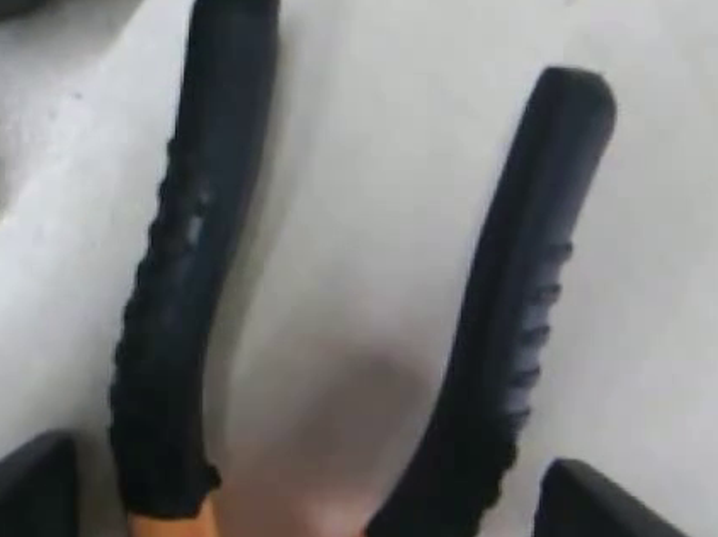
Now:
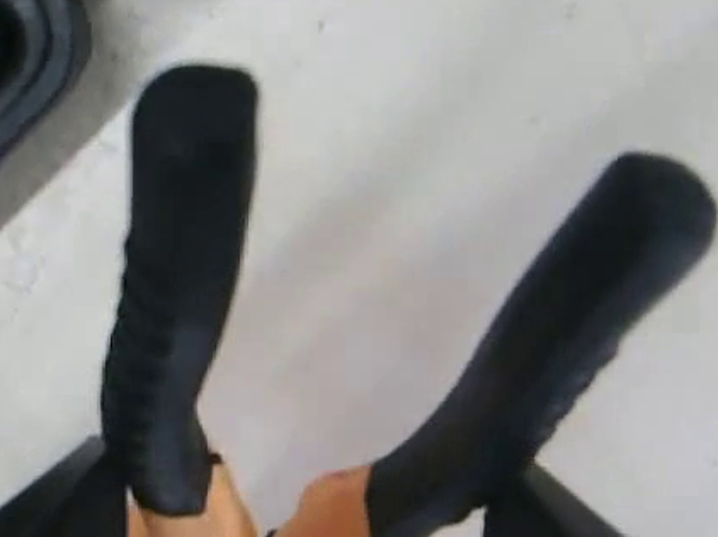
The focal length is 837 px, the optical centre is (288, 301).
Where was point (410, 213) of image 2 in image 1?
[406, 311]
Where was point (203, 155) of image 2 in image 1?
moved
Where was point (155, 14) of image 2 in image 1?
[2, 108]
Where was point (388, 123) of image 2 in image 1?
[351, 195]
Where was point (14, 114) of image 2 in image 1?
out of view
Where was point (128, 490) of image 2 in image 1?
on the gripper
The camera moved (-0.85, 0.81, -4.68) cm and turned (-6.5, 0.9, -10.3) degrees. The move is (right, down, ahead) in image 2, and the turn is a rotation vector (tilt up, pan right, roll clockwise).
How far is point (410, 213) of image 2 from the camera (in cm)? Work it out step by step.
Same point in image 1: (406, 311)
Lens distortion: small
With the camera's turn undone = (406, 311) rotated by (6.5, -0.9, 10.3) degrees = (398, 236)
Shift in y = 236 − 213 = 23 px
Pixels from centre = 236 − 301 = -65 px
Depth = (focal length × move down − pixels from centre × move ahead) / shift = (837 × 0.81 − (-65) × (-4.68)) / 23 = (677.97 − 304.2) / 23 = 373.77 / 23 = 16.3 cm
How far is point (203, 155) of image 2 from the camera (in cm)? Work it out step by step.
Same point in image 1: it moved, so can't triangulate
Estimated depth ≈ 7.1 cm
